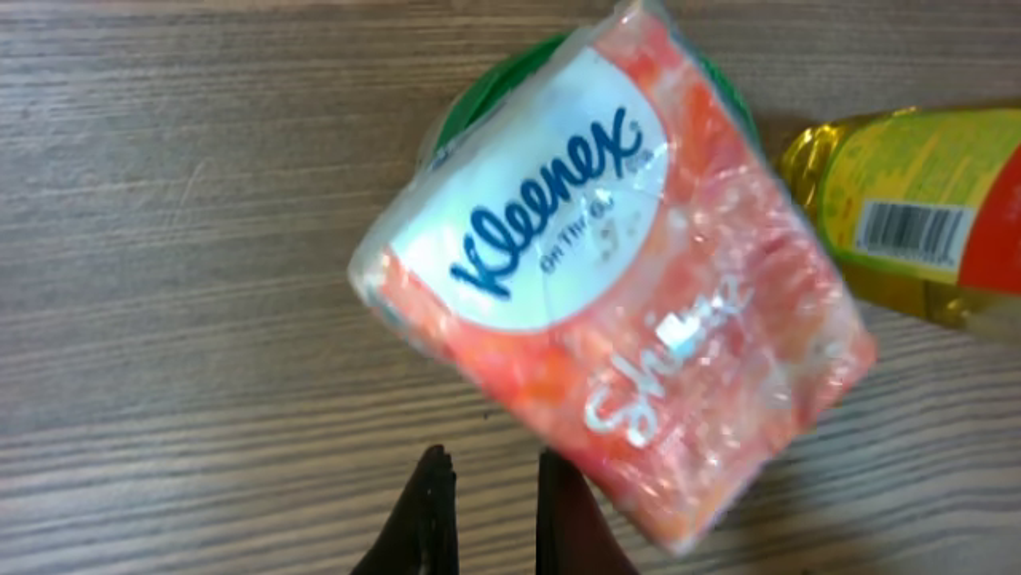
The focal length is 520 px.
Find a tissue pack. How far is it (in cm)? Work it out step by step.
Location: (638, 272)
Opposite edges: (506, 405), (760, 153)
Size in the image = sqrt((760 - 506)^2 + (405 - 153)^2) = 358 px
Physical size ≈ 5.1 cm
Depth = focal length * physical size / size in the image = 520 * 5.1 / 358 = 7.4 cm
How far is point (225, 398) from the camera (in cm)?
17.6
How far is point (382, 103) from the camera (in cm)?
16.3
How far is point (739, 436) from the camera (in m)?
0.084
